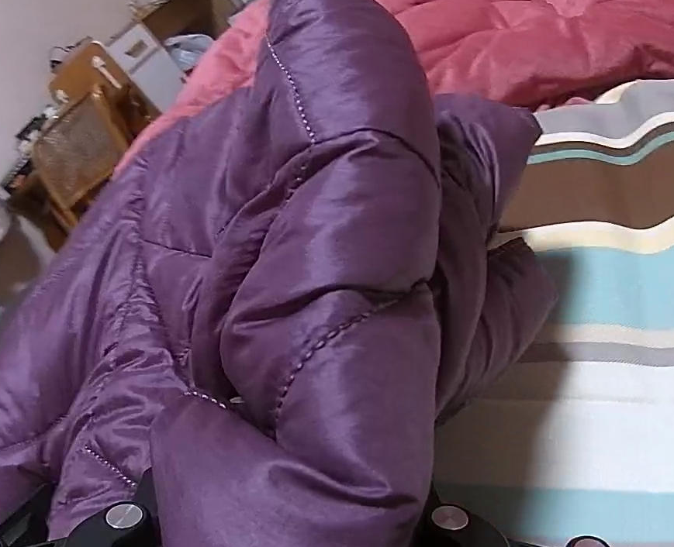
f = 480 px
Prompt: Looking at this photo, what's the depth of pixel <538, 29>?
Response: 36cm

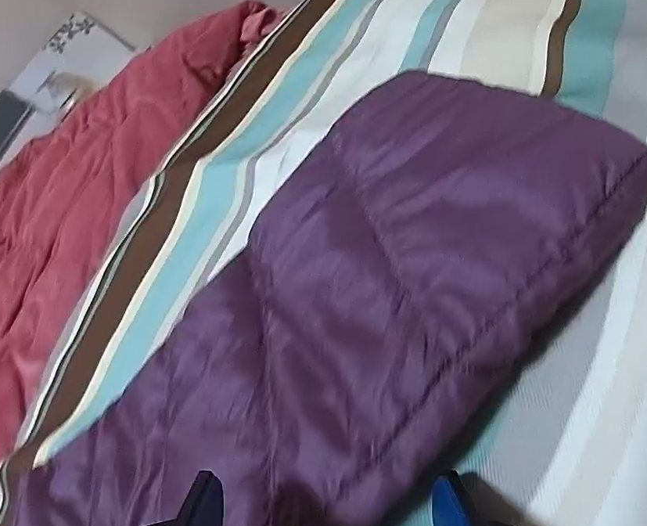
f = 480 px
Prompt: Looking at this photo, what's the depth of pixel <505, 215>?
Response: 12cm

